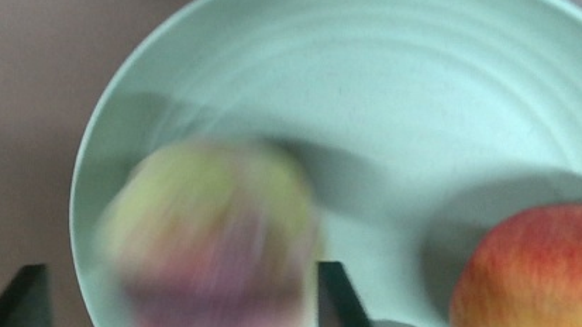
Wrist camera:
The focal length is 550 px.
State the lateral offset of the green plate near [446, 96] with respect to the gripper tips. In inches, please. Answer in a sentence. The off-center distance of the green plate near [446, 96] from the gripper centerline is 3.6 in to the right.
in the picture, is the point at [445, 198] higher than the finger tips Yes.
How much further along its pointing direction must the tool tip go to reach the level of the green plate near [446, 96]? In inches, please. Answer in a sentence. The fingertips would draw even with the green plate near [446, 96] after a forward move of 1.3 in.
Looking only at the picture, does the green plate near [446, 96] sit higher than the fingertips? Yes.
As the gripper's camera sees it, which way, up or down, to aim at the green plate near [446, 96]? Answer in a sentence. To point right at the green plate near [446, 96], the image-frame shift for the gripper is up.
